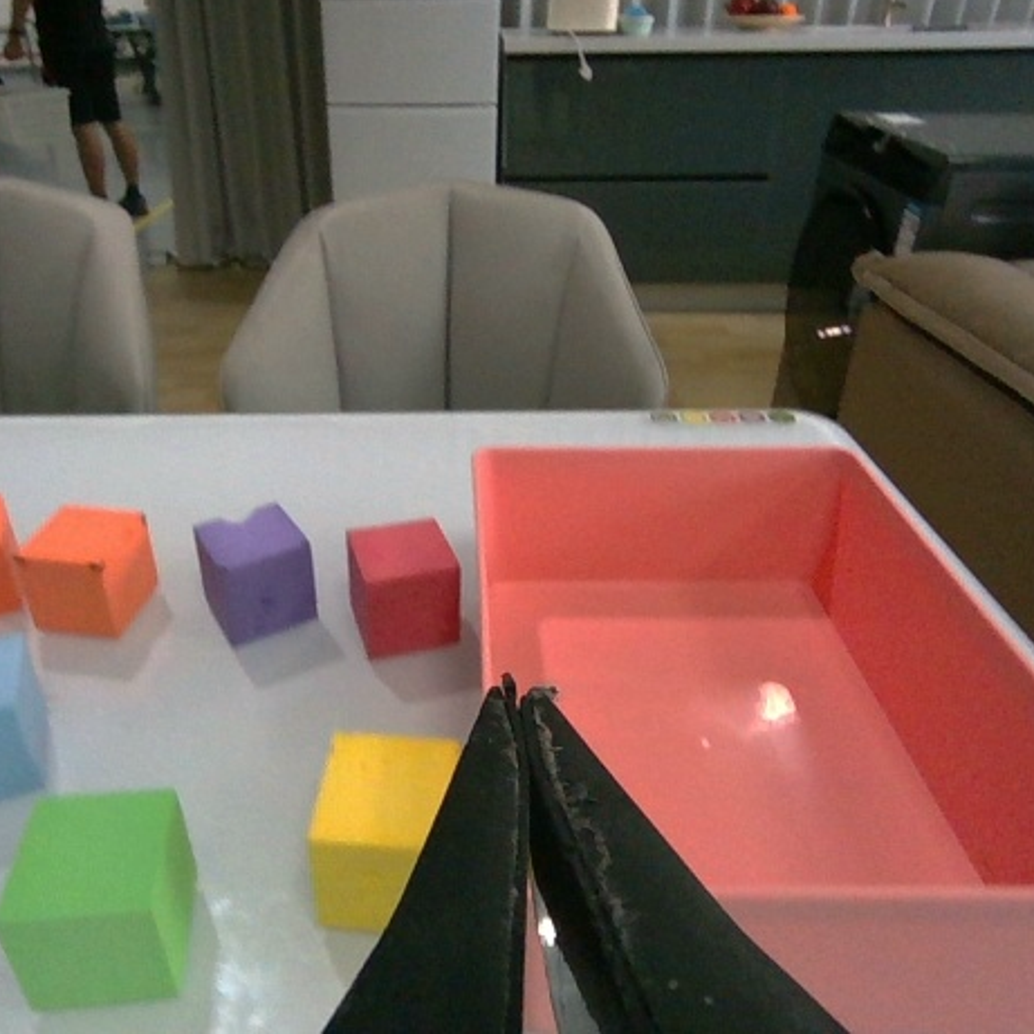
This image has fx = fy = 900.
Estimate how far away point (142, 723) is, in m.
0.517
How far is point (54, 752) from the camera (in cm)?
49.8
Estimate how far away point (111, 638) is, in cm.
57.7
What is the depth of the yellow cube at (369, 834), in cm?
39.2
